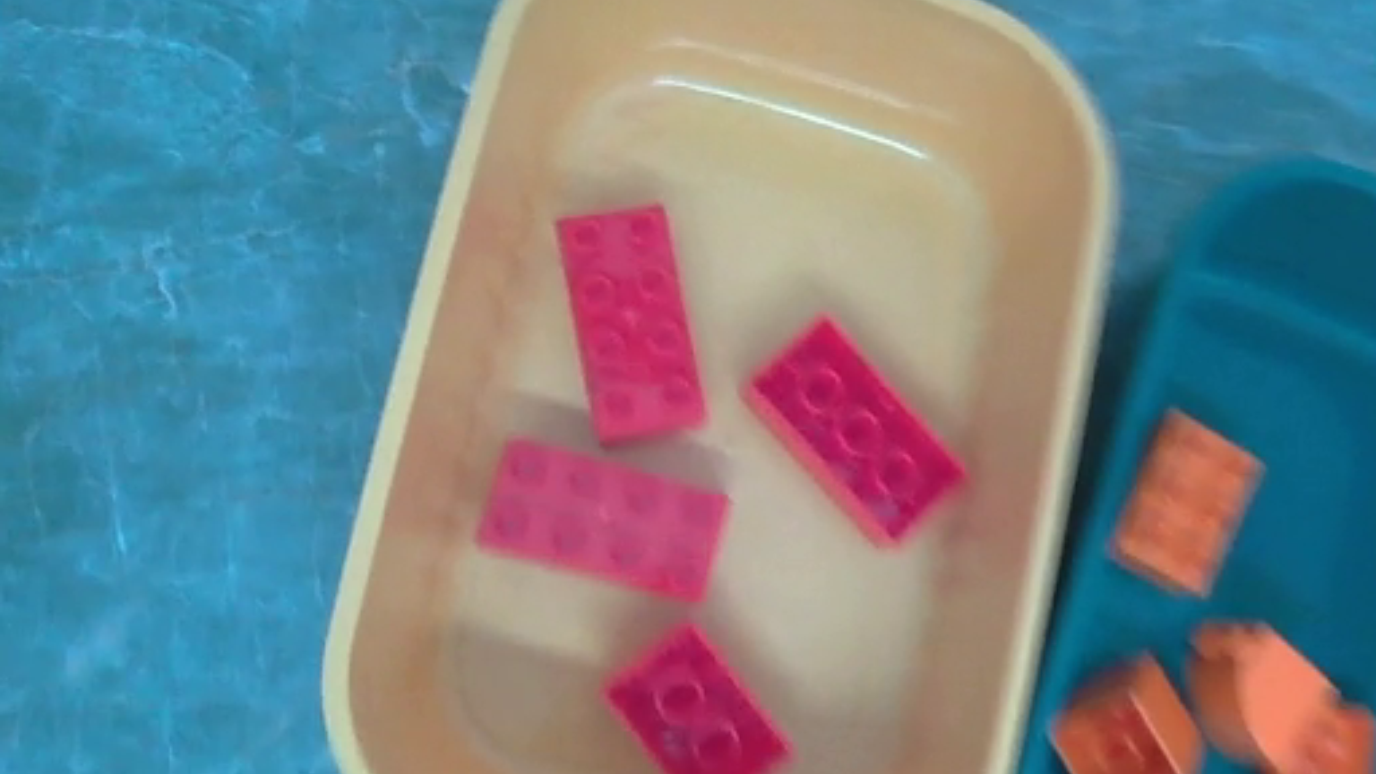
If I flick the orange lego at (1194, 487) sideways toward whichever left-or-right border of the image is closest, does it go right or left?

Right.

After turning the image a quarter turn clockwise, would the orange lego at (1194, 487) sit above or below the small red studded plastic brick at (692, 716)?

Below.

